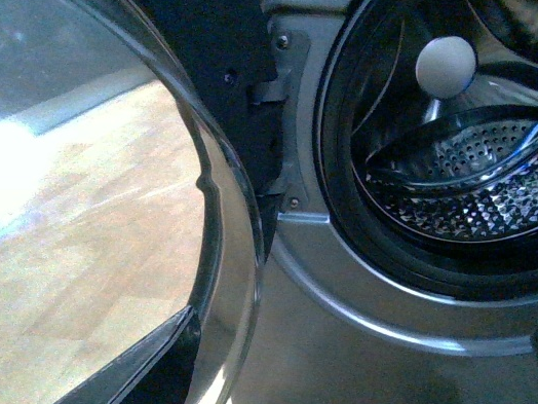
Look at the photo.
* **width of the pale ball in scene:** 4.3 in
* **the pale ball range from camera:** 28.6 in
